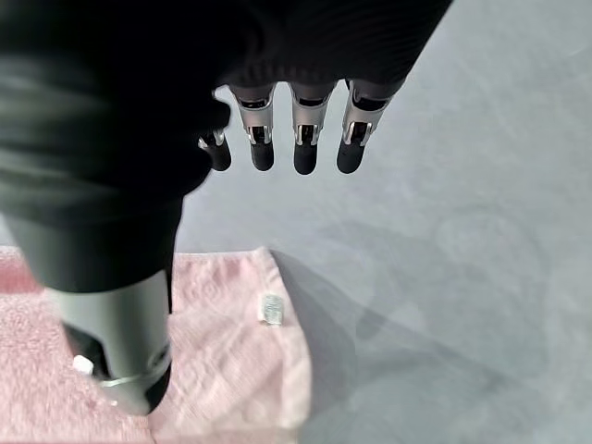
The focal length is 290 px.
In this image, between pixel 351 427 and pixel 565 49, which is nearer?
pixel 351 427

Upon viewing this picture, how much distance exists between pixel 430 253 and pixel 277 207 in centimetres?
18.8

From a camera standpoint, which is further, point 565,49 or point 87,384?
point 565,49

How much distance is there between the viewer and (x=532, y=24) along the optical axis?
385 mm

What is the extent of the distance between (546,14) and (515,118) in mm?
171

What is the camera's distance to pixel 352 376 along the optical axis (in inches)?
12.09

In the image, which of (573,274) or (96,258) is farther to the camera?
(573,274)

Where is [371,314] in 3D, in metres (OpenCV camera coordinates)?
(0.096, 0.086, 0.314)

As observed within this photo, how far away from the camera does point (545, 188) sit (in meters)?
0.390

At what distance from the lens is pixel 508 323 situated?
37.2 centimetres

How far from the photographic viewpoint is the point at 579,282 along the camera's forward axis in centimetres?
41.4

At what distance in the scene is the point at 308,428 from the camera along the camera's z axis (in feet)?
0.958

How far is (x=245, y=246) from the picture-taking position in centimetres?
27.6

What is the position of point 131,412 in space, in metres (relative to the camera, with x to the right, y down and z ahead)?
(-0.043, 0.050, 0.083)

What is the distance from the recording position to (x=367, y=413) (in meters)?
0.312

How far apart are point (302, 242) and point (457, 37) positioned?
0.312 metres

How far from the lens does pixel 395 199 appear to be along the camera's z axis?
324 mm

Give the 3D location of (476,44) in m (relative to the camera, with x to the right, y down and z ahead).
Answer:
(0.238, -0.233, 0.357)

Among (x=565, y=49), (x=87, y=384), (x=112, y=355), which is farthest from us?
(x=565, y=49)

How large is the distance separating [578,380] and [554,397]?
56 mm

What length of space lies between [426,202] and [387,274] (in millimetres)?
97

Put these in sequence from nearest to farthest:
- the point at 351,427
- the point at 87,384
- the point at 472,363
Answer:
1. the point at 87,384
2. the point at 351,427
3. the point at 472,363

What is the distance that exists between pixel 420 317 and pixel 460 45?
0.325m
